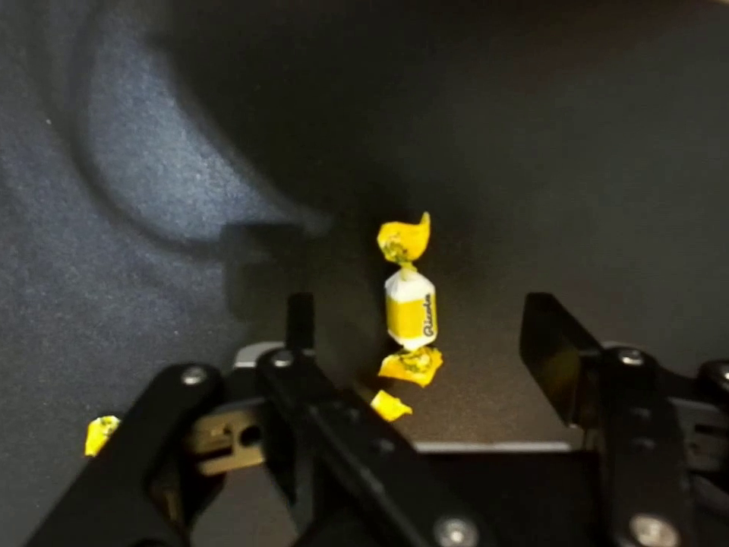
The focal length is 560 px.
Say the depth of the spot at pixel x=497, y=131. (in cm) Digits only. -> 17.7
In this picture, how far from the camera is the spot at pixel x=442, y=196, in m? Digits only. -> 0.181
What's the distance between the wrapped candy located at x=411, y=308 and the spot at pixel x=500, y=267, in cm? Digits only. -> 3.5
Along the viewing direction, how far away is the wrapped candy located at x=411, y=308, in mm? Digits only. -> 182
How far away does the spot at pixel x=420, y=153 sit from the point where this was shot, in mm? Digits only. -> 175
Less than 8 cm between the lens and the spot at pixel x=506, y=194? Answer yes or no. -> No
